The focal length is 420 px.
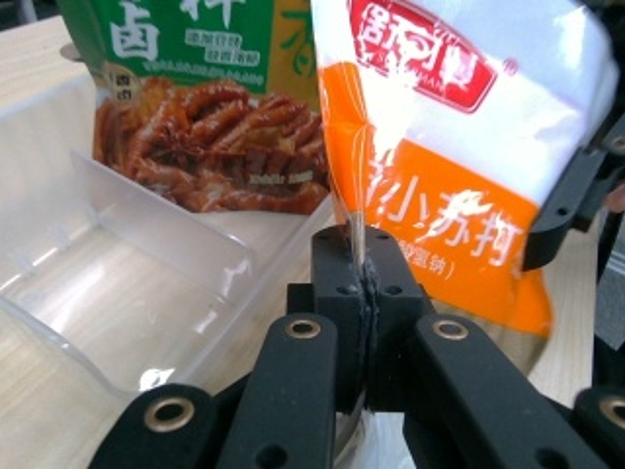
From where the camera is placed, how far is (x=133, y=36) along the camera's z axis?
0.655 feet

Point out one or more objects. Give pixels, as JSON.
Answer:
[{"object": "clear plastic divided bin", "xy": [45, 256]}]

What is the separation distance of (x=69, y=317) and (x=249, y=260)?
0.11m

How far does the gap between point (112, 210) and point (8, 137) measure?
0.06m

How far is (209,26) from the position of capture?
7.96 inches

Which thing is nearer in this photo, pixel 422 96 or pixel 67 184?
pixel 422 96

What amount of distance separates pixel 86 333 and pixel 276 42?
0.18 metres

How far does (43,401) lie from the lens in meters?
0.20

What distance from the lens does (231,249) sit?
21.3 centimetres

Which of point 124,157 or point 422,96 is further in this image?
point 124,157

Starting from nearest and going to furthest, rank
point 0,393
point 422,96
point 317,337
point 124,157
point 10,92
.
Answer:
point 317,337 → point 422,96 → point 0,393 → point 124,157 → point 10,92

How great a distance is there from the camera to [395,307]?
79 millimetres

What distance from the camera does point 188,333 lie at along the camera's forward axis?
0.24 meters

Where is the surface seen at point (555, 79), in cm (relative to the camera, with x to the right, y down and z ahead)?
(8.2, -5.2, 14.2)

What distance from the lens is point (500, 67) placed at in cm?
14.0

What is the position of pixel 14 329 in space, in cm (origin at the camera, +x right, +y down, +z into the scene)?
(-14.8, 4.7, 20.8)

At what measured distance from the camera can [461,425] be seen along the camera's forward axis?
5.4 centimetres

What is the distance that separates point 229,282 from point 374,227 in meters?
0.13
